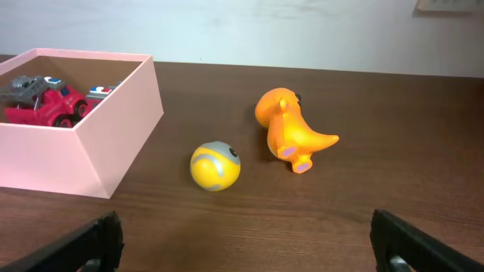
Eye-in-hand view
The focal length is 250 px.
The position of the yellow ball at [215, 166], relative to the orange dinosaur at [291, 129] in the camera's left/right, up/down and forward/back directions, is 9 centimetres to the left, 4 centimetres down and 3 centimetres back.
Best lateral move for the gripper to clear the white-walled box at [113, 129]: right.
